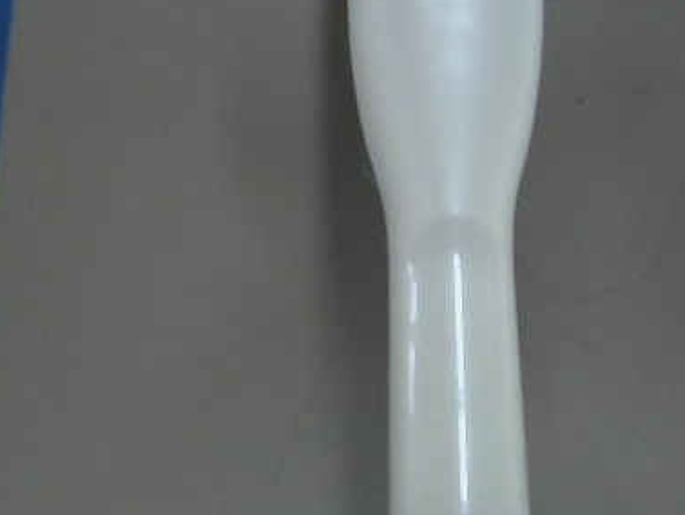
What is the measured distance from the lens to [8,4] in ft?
0.959

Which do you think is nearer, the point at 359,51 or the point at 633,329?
the point at 359,51

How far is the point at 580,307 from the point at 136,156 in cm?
16.0

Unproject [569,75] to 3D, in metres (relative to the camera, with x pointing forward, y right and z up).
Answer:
(0.268, 0.074, 0.059)

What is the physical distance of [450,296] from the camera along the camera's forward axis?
16.5cm

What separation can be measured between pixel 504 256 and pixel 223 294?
0.143 metres

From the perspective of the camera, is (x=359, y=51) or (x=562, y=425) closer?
(x=359, y=51)

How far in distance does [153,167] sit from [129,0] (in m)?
0.056

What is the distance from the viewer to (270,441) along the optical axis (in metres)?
0.299

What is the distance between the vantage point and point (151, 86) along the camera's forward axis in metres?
0.289

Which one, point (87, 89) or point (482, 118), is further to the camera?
point (87, 89)

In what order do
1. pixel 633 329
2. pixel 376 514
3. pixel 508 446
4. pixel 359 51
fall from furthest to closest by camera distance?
pixel 376 514 → pixel 633 329 → pixel 359 51 → pixel 508 446

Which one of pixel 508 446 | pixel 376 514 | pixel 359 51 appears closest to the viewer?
pixel 508 446

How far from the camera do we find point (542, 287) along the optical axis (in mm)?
278

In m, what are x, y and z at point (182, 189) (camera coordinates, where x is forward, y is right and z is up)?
(0.292, -0.055, 0.023)

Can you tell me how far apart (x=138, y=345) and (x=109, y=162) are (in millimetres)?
65

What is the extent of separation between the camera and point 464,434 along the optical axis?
15.8 centimetres

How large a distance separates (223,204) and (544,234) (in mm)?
109

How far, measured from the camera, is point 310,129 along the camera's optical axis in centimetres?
28.3

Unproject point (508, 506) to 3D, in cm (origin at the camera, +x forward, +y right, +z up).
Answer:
(15.7, 3.1, -4.7)

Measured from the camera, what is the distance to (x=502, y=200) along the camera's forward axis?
0.176 m

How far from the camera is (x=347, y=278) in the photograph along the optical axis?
28.8 centimetres

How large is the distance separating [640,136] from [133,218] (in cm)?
17.4
